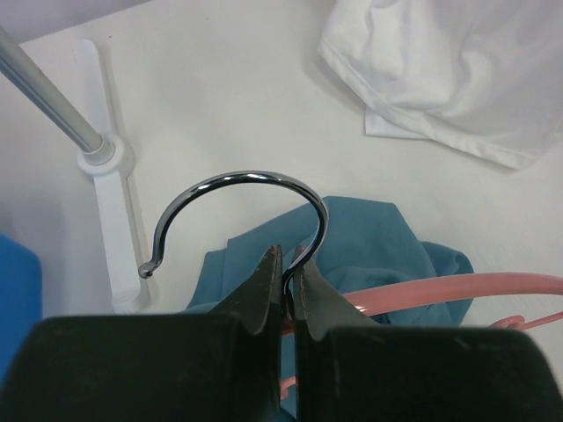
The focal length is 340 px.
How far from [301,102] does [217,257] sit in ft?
0.730

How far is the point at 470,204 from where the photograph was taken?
380 mm

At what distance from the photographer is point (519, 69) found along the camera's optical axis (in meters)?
0.329

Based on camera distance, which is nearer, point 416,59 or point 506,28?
point 506,28

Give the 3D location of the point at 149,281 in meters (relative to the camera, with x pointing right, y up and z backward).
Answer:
(-0.143, -0.074, -0.360)

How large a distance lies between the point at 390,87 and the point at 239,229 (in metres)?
0.236

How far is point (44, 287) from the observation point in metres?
0.361

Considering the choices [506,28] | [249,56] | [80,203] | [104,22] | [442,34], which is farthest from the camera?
[104,22]

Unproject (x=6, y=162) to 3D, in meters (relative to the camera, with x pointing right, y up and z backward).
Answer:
(-0.345, 0.061, -0.419)

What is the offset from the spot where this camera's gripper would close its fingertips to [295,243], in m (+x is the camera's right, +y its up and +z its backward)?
(0.008, -0.013, -0.205)

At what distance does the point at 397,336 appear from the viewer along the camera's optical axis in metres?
0.033

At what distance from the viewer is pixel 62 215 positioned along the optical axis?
1.281 feet

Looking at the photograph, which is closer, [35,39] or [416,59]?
[416,59]

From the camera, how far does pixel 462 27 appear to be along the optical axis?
0.356 metres

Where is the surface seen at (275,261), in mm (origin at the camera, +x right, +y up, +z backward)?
(-4, -18, -122)

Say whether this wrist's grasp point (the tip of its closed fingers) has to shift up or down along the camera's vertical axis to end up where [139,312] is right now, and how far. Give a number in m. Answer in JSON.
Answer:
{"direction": "down", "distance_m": 0.084}

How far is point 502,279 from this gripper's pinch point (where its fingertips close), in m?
0.101

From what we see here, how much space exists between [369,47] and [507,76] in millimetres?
144

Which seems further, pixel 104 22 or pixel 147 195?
pixel 104 22

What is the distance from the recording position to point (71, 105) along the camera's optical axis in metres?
0.320

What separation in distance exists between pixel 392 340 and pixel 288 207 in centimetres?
35.4

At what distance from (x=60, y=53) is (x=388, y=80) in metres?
0.454

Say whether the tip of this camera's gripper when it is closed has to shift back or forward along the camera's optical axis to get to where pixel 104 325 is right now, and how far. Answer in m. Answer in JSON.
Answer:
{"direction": "back", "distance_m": 0.115}

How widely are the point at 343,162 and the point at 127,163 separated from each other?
0.252m

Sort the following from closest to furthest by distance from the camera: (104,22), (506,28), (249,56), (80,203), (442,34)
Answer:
1. (506,28)
2. (442,34)
3. (80,203)
4. (249,56)
5. (104,22)

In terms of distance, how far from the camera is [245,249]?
0.351 metres

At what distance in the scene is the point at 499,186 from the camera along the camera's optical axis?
1.266ft
